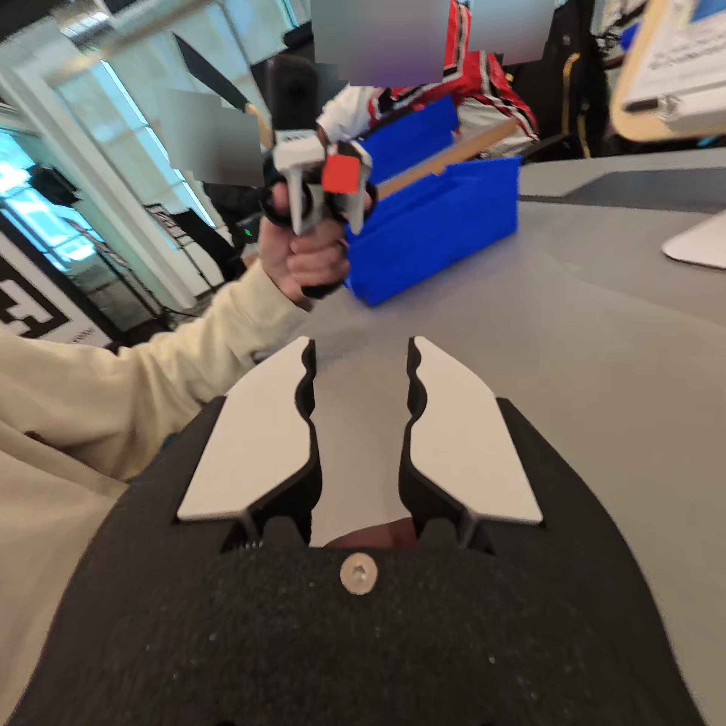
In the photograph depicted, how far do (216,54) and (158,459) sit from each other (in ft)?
17.931

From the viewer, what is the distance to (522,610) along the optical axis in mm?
45

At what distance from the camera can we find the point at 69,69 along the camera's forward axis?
331.6cm

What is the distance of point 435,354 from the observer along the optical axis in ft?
0.371

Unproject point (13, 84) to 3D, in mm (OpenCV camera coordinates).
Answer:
(-3634, -2894, 3170)

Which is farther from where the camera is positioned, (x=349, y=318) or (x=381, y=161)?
(x=381, y=161)

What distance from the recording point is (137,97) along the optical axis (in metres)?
3.713

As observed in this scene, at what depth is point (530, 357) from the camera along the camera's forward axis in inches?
10.90

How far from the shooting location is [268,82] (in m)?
0.269

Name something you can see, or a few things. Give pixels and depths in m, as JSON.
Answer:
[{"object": "cream sleeve", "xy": [137, 377], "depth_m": 0.409}]

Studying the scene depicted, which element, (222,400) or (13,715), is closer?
(13,715)

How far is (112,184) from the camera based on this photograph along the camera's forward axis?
3.982 meters

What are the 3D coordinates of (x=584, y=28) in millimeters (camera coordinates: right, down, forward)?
(740, -1121, 1020)

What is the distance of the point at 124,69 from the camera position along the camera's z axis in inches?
140.39

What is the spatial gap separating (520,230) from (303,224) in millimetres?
384

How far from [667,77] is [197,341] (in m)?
0.522

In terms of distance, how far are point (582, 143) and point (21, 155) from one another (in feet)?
17.808

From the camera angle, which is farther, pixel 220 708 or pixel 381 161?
pixel 381 161
